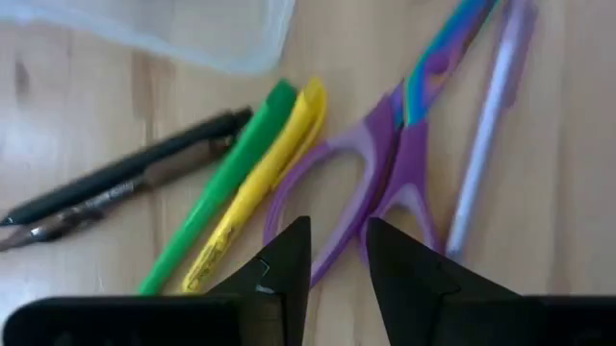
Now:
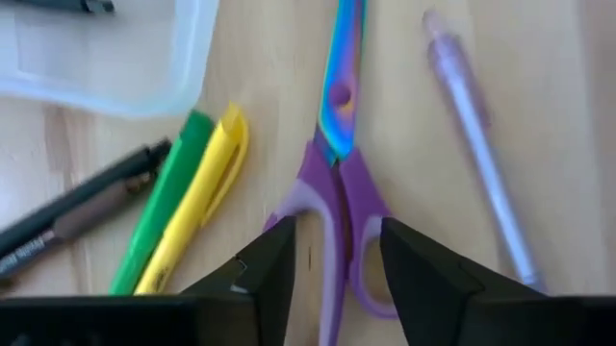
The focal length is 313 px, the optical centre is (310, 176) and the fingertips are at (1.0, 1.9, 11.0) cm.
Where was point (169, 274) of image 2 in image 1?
[239, 229]
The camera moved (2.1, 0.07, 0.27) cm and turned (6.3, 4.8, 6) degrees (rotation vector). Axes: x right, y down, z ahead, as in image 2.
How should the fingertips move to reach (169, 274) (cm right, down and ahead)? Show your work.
Same point in image 1: (239, 229)
Lens distortion: small
With the camera's turn undone = (239, 229) rotated by (-6.3, -4.8, -6) degrees = (217, 276)
Disparity in x = 217 - 169 = 48 px
Pixels from centre = 217 - 310 = -93 px
Depth = (focal length × move right - pixels from centre × move ahead) / disparity = (313 × 2.1 - (-93) × 0.27) / 48 = (657.3 - (-25.11)) / 48 = 682.41 / 48 = 14.2 cm
Right of the camera = (x - centre x) × depth / focal length = (169 - 310) × 14.2 / 313 = -6.4 cm
Down from the camera = (y - centre y) × depth / focal length = (274 - 176) × 14.2 / 313 = 4.4 cm
Offset = (right, down, depth) - fingertips = (-6.4, 4.4, 14.2) - (1.0, 1.9, 11.0) = (-7.4, 2.5, 3.2) cm
Between the fingers? no
